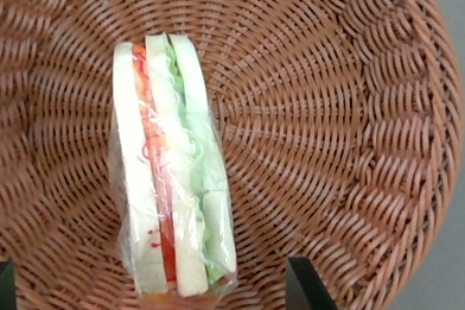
Question: Would the round woven basket at [313, 24] appear on the left or right if this photo were shown mirrored?
Answer: left

Question: If this photo were printed on thin paper and viewed from the printed side, on which side would the round woven basket at [313, 24] be: left or right?
Answer: right

